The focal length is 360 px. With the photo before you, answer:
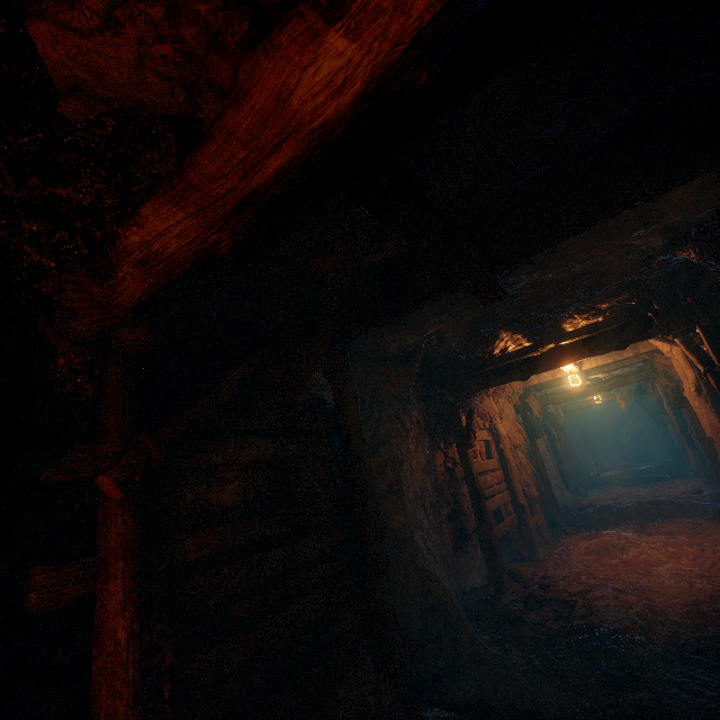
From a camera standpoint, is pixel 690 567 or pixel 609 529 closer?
pixel 690 567

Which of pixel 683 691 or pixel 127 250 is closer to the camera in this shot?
pixel 127 250

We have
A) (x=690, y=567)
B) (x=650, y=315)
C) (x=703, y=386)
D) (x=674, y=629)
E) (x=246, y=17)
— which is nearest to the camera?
(x=246, y=17)

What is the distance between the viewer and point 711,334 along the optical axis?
5.19 m

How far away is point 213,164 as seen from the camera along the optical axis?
4.67 feet

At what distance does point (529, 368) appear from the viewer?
6379mm

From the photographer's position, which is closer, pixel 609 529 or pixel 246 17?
pixel 246 17

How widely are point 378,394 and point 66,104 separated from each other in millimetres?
5047

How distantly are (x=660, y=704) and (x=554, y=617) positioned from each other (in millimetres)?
2150

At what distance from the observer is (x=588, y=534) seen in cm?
925

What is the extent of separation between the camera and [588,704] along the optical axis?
356cm

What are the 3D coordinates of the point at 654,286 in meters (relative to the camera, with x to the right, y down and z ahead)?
(4.67, -1.17, 5.72)

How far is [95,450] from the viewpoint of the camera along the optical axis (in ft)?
7.81

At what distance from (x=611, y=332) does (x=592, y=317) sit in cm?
86

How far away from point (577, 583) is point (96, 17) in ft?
28.5

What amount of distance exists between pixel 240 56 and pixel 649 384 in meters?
17.5

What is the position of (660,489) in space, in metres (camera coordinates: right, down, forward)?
(11.55, 4.99, 13.81)

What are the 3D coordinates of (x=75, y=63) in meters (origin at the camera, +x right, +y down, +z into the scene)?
(-1.32, -1.38, 1.67)

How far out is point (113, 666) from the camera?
79.7 inches

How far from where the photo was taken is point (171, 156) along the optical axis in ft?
6.77

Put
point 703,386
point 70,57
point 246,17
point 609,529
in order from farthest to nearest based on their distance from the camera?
1. point 609,529
2. point 703,386
3. point 70,57
4. point 246,17

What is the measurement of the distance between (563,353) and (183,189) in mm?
6202

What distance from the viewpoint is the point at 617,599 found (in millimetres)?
5438
